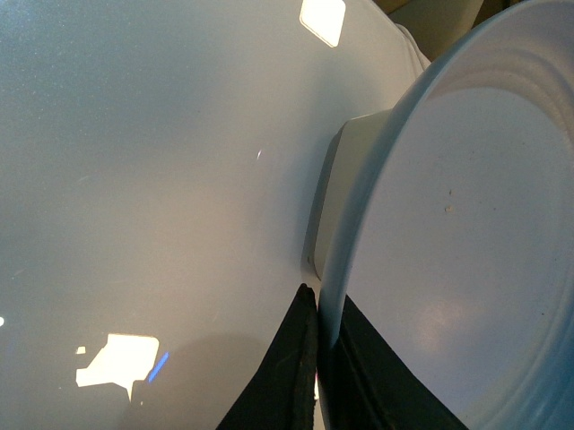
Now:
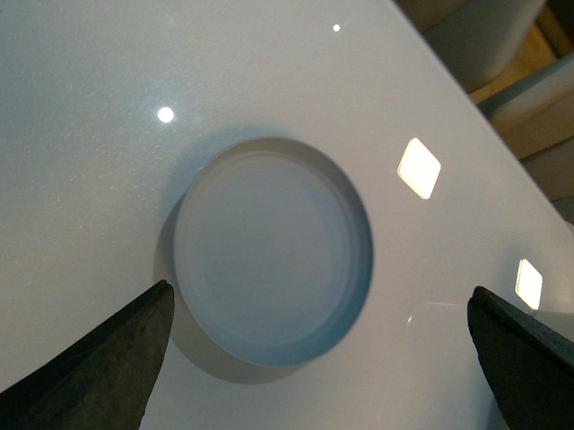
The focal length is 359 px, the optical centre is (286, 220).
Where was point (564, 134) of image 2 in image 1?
out of view
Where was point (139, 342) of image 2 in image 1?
on the gripper
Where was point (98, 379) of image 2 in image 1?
on the gripper
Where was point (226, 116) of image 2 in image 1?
out of view
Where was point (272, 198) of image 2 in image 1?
out of view
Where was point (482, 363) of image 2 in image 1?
on the gripper
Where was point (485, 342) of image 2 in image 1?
on the gripper
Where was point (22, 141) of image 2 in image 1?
out of view
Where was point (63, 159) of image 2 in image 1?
out of view
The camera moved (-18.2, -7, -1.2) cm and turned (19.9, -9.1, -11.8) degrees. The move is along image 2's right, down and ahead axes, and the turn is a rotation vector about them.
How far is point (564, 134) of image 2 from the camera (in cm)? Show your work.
Match in image 1: out of view, so can't triangulate
Estimated depth: about 73.6 cm
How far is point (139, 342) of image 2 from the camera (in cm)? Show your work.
Match in image 1: it moves with the camera, so can't triangulate
Estimated depth: about 8.1 cm
